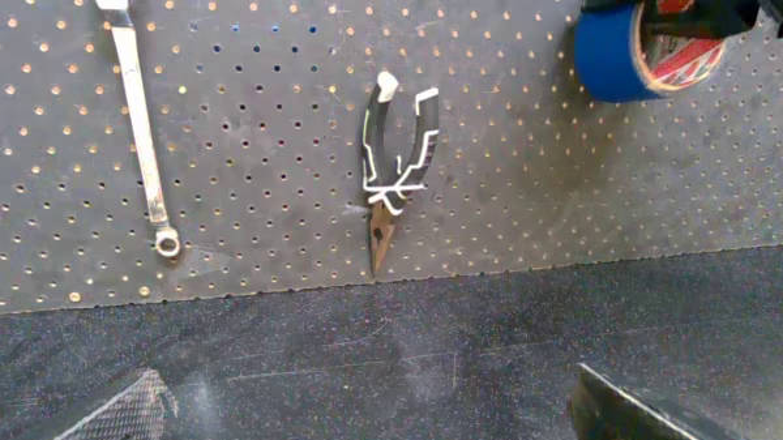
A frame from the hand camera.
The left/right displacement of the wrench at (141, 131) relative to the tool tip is 15.9 centimeters left.
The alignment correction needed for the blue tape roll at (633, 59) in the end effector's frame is 17.5 centimeters right and 5.4 centimeters up.
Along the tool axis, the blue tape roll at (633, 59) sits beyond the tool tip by 25.5 centimeters.
